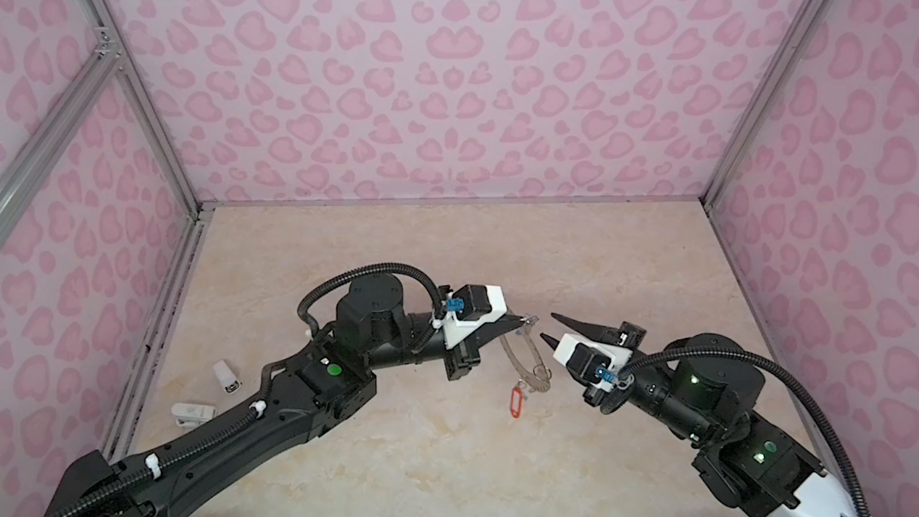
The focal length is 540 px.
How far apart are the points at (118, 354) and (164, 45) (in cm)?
56.9
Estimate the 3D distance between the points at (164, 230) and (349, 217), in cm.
39.6
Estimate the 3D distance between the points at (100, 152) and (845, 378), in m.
1.324
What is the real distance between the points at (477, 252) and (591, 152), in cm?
33.1
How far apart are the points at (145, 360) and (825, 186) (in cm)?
126.5
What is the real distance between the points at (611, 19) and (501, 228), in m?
0.457
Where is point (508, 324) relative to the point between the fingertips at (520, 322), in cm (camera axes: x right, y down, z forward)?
-1.8, 0.0, -2.1
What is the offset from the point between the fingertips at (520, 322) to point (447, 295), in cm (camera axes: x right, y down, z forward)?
-9.1, -3.5, -2.5
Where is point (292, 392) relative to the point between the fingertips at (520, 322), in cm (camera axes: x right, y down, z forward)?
-25.0, 5.3, -12.5
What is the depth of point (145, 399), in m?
0.961
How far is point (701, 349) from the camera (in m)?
0.525
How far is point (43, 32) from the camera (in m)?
0.799
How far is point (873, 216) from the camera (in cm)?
83.8
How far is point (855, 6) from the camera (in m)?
0.857
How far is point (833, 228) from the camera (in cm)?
92.4
